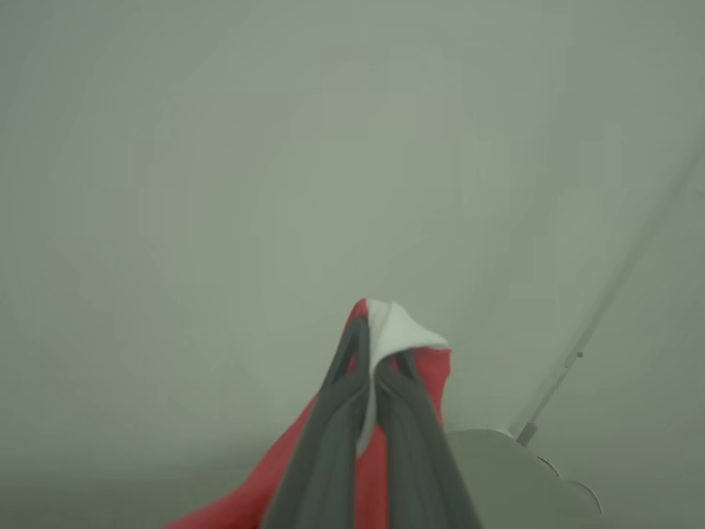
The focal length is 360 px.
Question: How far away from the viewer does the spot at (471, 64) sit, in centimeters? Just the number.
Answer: 42.8

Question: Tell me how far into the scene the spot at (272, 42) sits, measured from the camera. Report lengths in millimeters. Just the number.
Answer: 335

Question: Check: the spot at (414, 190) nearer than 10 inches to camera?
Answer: no

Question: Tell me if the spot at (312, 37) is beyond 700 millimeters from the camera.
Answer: no

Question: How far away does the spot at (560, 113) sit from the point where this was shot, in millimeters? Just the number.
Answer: 514

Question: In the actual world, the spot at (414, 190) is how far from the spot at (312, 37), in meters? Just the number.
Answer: 0.202

